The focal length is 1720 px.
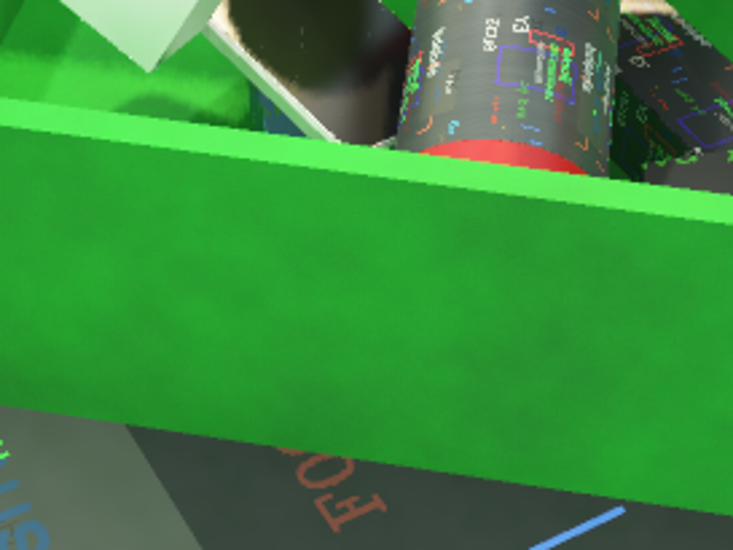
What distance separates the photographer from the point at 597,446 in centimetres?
52.0

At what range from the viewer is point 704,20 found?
2.329 feet

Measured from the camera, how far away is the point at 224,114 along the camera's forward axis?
66.0 centimetres

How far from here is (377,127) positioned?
0.586 metres

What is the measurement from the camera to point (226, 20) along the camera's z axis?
59.9 cm

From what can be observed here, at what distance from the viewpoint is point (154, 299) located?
0.509 meters

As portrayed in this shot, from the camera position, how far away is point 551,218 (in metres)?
0.459
